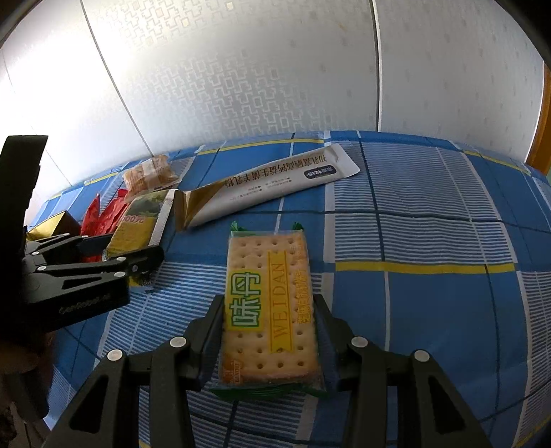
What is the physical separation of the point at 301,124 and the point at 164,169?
0.670 feet

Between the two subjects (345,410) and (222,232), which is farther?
(222,232)

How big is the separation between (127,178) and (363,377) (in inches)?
12.57

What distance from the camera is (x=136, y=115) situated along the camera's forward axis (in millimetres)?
302

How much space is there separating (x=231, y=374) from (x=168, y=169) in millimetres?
260

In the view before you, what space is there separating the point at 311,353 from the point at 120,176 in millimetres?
434

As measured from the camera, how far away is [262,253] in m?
0.124

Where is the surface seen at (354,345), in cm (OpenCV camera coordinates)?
(3.0, 4.5, 7.0)

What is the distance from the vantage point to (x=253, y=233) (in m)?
0.133

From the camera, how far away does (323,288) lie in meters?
0.139

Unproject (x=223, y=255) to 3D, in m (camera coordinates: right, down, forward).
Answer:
(-0.041, 0.025, 0.169)

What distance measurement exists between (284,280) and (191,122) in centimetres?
32.0

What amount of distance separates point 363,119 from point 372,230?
0.205m

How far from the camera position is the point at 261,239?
0.429 ft

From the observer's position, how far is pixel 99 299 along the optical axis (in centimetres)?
8.9

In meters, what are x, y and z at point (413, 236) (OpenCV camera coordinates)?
(0.110, 0.008, 0.150)

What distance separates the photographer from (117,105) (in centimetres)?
28.2

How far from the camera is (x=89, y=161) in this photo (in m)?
0.381

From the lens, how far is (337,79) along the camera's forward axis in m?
0.241

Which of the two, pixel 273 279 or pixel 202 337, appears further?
pixel 273 279

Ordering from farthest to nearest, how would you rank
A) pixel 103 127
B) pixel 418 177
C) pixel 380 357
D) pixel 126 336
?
1. pixel 103 127
2. pixel 418 177
3. pixel 126 336
4. pixel 380 357

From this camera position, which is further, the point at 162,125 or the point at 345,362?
the point at 162,125

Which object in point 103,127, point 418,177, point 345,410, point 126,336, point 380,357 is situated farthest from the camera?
point 103,127
